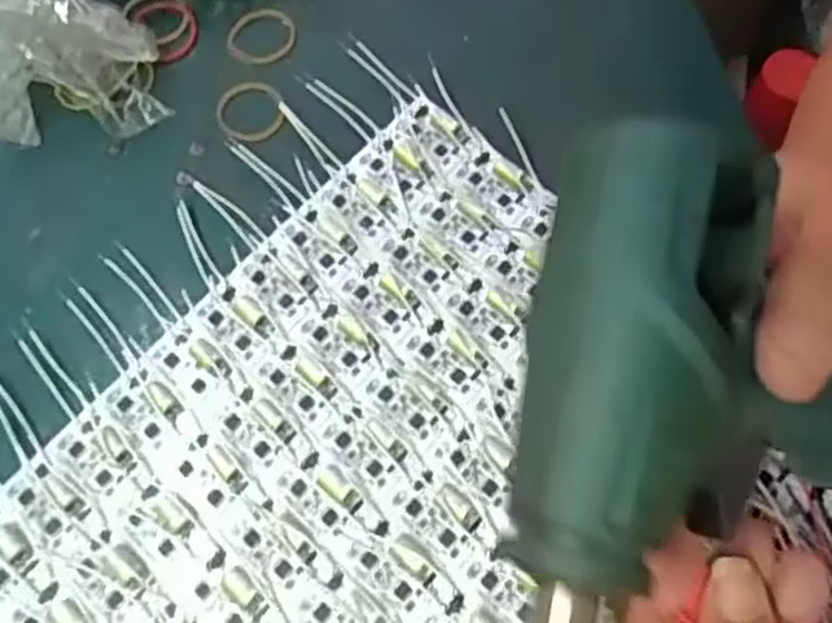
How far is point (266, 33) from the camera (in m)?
0.38
